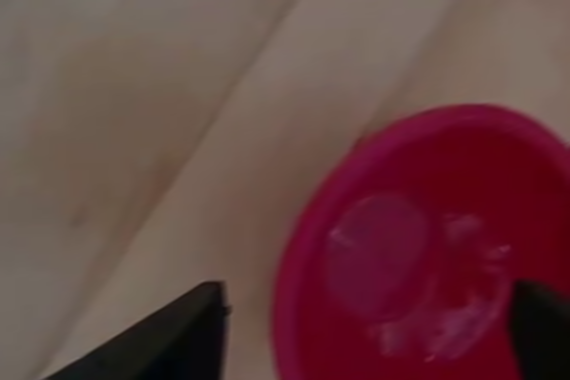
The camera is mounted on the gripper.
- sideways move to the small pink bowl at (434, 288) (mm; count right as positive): 30
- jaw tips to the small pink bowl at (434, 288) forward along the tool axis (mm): 89
